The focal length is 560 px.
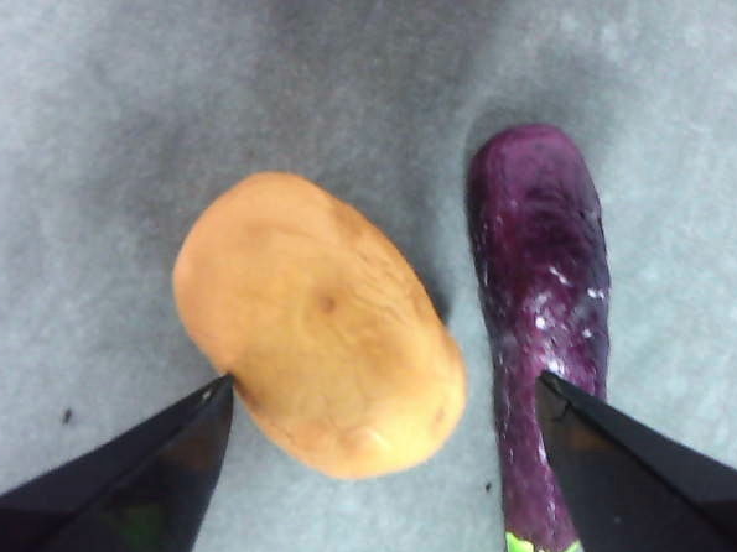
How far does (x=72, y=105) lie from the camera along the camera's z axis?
6.33 inches

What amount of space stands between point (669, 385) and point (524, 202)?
0.127 m

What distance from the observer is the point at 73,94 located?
16.0 centimetres

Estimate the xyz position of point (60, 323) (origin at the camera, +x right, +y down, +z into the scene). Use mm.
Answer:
(-89, 14, 167)

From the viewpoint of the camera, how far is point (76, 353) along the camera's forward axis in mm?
169

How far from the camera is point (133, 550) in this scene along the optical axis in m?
0.090

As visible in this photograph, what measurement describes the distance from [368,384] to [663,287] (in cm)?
15.3

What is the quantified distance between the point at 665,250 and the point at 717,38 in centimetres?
8.6

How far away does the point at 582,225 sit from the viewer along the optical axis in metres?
0.171

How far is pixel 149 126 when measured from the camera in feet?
0.547

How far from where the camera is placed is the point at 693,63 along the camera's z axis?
0.219 metres

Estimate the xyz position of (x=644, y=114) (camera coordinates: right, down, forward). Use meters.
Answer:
(0.107, -0.063, 0.216)

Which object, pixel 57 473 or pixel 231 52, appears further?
pixel 231 52

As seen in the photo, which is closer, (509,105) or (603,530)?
(603,530)

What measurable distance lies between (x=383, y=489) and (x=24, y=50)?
0.582 ft

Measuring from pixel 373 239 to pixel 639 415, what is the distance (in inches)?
6.28

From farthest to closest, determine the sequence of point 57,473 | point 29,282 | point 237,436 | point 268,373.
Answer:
point 237,436 > point 29,282 > point 268,373 > point 57,473

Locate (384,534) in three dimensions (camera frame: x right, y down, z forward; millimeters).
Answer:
(6, 95, 207)

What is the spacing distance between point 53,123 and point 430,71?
0.115 m

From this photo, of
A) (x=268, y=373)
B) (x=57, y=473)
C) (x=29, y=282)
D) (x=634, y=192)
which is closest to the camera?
(x=57, y=473)

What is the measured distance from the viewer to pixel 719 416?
9.74 inches

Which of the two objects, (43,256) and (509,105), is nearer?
(43,256)

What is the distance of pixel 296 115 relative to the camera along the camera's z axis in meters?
0.178
